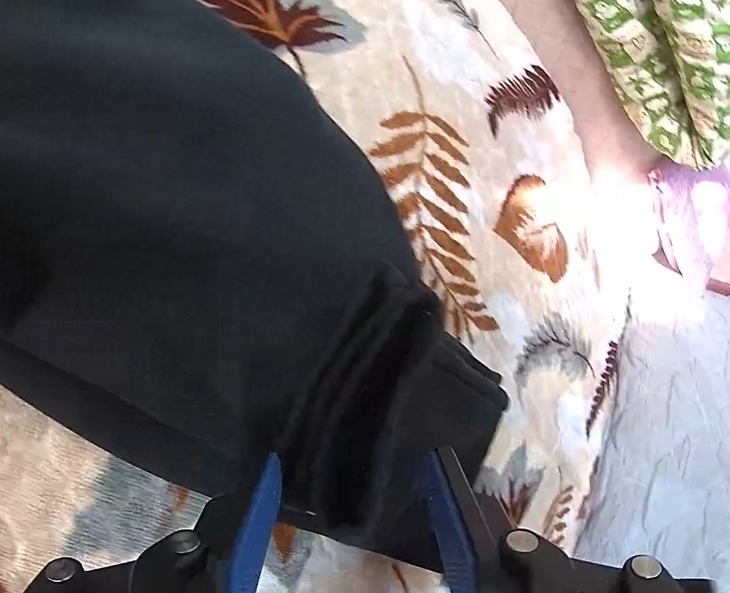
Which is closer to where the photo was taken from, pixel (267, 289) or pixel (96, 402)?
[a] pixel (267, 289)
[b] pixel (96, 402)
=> [b]
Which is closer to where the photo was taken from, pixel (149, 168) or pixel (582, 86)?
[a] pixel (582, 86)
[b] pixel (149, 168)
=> [b]
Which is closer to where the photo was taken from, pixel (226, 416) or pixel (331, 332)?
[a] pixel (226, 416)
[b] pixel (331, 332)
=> [a]
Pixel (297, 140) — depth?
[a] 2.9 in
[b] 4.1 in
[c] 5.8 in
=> [c]
